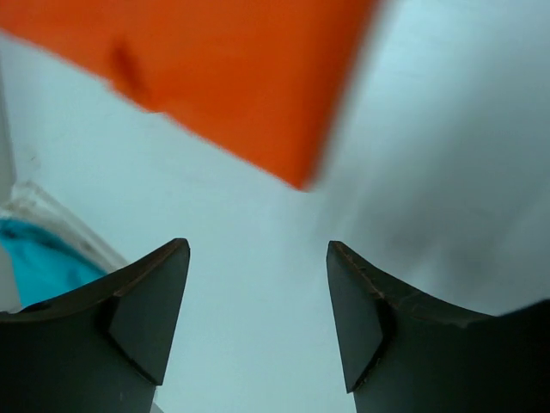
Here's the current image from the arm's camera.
<question>Give me the fingertip distance to the cloth @ (50, 268). In metres, please. Tell me briefly.</question>
<answer>Around 0.316 m to the cloth @ (50, 268).</answer>
